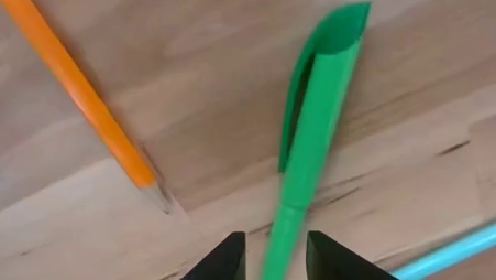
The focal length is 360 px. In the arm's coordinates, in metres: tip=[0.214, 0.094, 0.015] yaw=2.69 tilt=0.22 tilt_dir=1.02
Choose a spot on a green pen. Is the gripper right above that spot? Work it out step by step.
Green pen: at (311, 151)
Where the gripper would land: (277, 204)
Gap right in the picture ~ 0.010 m
Gap up in the picture ~ 0.021 m
Picture right, in the arm's axes = (cos(yaw), sin(yaw)) = (cos(2.69), sin(2.69)) = (-0.900, 0.436)
Picture up, in the arm's axes = (-sin(yaw), cos(yaw)) = (-0.436, -0.900)
Move = gap right * picture right + gap up * picture up = 0.010 * (-0.900, 0.436) + 0.021 * (-0.436, -0.900) = (-0.018, -0.015) m
Goal = tip + move = (0.214, 0.094) + (-0.018, -0.015) = (0.196, 0.079) m
Distance to move = sqrt((-0.018)**2 + (-0.015)**2) = 0.023 m
Lined up (within 0.02 m)? 0.023 >= 0.02, so no
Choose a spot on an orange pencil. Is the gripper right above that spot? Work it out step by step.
Orange pencil: at (76, 90)
Where the gripper would land: (277, 204)
Gap right in the picture ~ -0.063 m
Gap up in the picture ~ 0.040 m
Picture right, in the arm's axes = (cos(yaw), sin(yaw)) = (cos(2.69), sin(2.69)) = (-0.900, 0.436)
Picture up, in the arm's axes = (-sin(yaw), cos(yaw)) = (-0.436, -0.900)
Move = gap right * picture right + gap up * picture up = -0.063 * (-0.900, 0.436) + 0.040 * (-0.436, -0.900) = (0.039, -0.063) m
Goal = tip + move = (0.214, 0.094) + (0.039, -0.063) = (0.253, 0.031) m
Distance to move = sqrt(0.039**2 + (-0.063)**2) = 0.074 m
Lined up (within 0.02 m)? 0.074 >= 0.02, so no
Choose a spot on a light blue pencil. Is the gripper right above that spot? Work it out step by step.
Light blue pencil: at (460, 250)
Where the gripper would land: (277, 204)
Gap right in the picture ~ 0.074 m
Gap up in the picture ~ -0.025 m
Picture right, in the arm's axes = (cos(yaw), sin(yaw)) = (cos(2.69), sin(2.69)) = (-0.900, 0.436)
Picture up, in the arm's axes = (-sin(yaw), cos(yaw)) = (-0.436, -0.900)
Move = gap right * picture right + gap up * picture up = 0.074 * (-0.900, 0.436) + (-0.025) * (-0.436, -0.900) = (-0.056, 0.055) m
Goal = tip + move = (0.214, 0.094) + (-0.056, 0.055) = (0.158, 0.149) m
Distance to move = sqrt((-0.056)**2 + 0.055**2) = 0.078 m
Lined up (within 0.02 m)? 0.078 >= 0.02, so no
